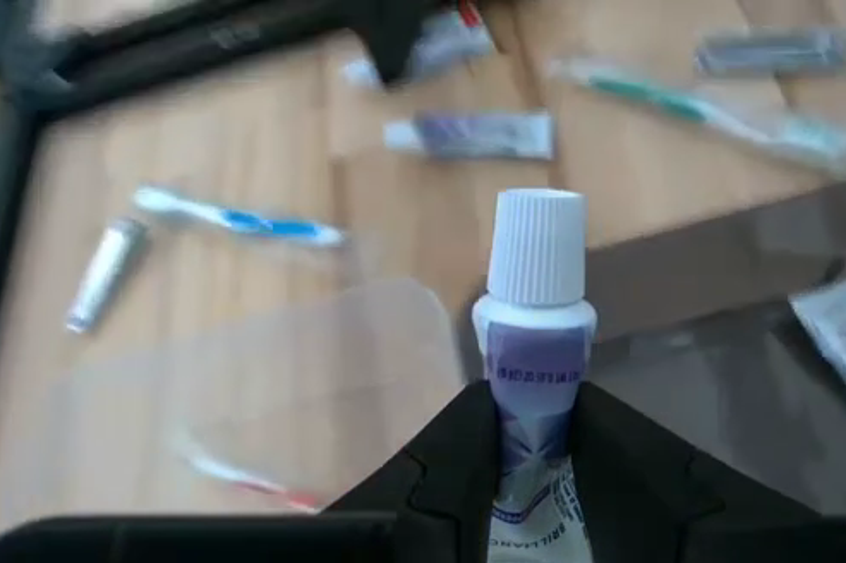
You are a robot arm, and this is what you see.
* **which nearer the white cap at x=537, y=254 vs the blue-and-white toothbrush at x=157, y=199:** white cap
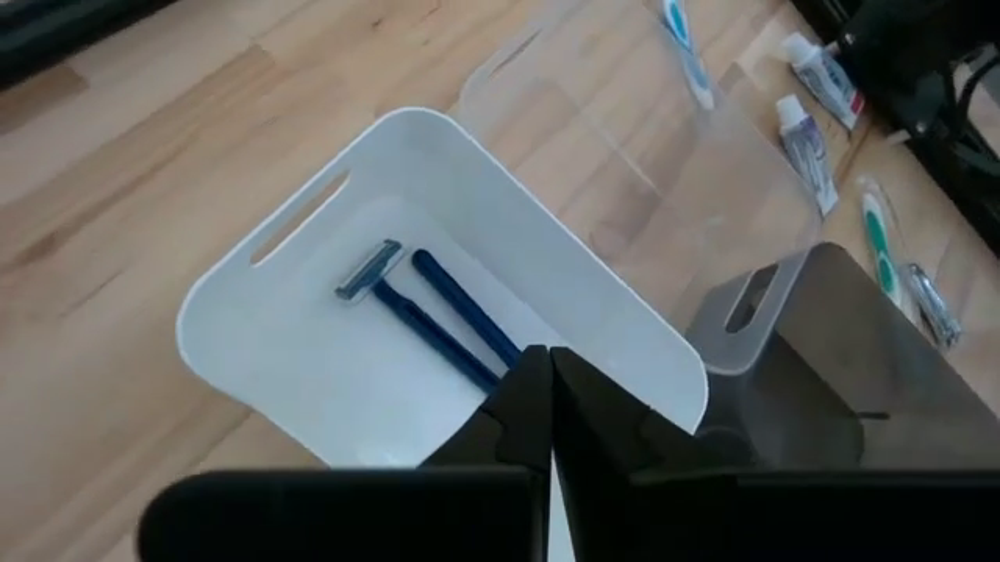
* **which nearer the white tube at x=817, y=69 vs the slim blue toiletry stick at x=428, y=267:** slim blue toiletry stick
